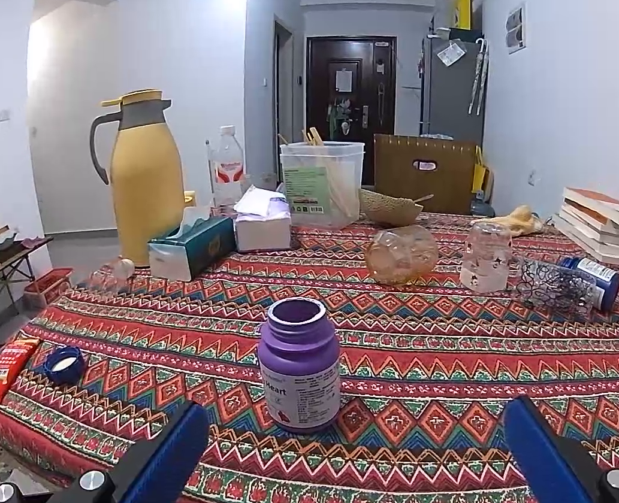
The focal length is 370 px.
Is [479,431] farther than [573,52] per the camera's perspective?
No

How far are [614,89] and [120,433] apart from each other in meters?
1.692

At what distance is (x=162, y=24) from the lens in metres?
2.520

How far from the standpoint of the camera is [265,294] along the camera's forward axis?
0.506m

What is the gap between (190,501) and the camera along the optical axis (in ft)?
0.694

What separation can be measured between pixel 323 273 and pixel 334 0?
4.760 meters

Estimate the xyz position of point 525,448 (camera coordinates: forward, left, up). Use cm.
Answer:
(8.2, -6.2, -5.6)

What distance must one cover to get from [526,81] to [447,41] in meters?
1.136

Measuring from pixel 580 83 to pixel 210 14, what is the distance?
2645 mm

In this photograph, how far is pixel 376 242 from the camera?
501 mm

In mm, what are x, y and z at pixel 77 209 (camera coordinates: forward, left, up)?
(3194, 2354, 496)

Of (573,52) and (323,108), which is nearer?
(573,52)

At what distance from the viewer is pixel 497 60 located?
2392 millimetres

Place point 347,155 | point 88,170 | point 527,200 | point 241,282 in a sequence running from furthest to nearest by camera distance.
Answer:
point 88,170, point 527,200, point 347,155, point 241,282

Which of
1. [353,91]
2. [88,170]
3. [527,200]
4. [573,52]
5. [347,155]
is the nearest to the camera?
[347,155]

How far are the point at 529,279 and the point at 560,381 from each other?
0.161 m

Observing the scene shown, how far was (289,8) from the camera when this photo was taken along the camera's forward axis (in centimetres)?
366.6

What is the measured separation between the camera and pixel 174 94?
2744 millimetres

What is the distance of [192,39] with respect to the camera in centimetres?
256.1

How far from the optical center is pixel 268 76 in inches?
130.19

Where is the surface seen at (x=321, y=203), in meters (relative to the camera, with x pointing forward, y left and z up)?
(0.760, -0.024, 0.100)

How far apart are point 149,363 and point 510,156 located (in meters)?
2.570

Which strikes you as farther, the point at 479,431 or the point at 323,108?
the point at 323,108
